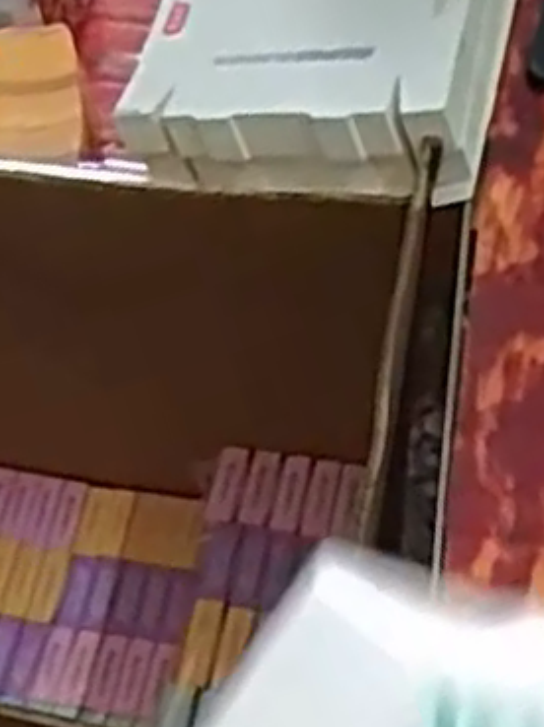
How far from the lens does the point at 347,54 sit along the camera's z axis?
2.335 ft

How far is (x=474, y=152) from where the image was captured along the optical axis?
2.305 ft

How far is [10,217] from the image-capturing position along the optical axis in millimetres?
749

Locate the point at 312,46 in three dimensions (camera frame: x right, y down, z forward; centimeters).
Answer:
(2.2, -16.9, 72.5)

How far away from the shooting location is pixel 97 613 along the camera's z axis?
3.379ft

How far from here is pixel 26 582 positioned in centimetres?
105.4

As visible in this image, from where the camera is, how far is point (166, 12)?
776 millimetres

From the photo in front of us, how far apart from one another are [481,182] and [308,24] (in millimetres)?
132

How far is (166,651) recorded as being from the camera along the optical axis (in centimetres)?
101.2

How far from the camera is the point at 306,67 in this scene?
0.716m

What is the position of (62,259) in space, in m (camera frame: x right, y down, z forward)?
(-0.124, -0.060, 0.780)

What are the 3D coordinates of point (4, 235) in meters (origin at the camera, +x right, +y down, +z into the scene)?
(-0.154, -0.072, 0.760)

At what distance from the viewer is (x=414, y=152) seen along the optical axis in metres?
0.674
